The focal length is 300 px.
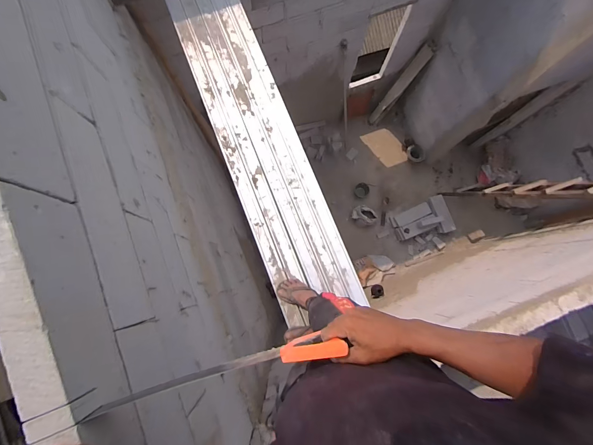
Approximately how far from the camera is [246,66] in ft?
5.683

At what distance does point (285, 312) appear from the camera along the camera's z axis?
1.473 m

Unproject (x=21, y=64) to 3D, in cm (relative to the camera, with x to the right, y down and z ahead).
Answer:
(-63.8, -36.6, 70.4)

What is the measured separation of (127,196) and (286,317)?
0.885 meters

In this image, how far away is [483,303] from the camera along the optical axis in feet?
6.534

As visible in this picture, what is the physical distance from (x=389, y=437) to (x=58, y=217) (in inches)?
27.05

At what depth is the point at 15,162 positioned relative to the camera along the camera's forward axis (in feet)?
1.839

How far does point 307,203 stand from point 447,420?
4.560 ft

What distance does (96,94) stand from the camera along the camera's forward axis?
1057 millimetres

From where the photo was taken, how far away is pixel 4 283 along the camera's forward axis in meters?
0.481

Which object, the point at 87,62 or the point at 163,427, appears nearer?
the point at 163,427

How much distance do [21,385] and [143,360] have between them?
0.904 feet

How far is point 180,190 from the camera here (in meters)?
1.772

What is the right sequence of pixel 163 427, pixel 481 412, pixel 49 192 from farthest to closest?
pixel 163 427 → pixel 49 192 → pixel 481 412

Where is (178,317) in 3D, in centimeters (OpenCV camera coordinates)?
(-39.8, 31.9, 102.4)

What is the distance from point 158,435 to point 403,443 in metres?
0.668

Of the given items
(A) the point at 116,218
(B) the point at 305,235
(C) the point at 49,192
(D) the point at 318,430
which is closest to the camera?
(D) the point at 318,430

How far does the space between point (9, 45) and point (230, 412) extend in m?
1.252

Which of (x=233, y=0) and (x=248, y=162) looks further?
(x=233, y=0)

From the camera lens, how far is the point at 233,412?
1157 mm

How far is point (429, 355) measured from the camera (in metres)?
0.432

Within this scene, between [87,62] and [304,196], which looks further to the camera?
[304,196]

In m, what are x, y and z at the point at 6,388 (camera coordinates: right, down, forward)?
(-0.443, 0.253, 0.463)
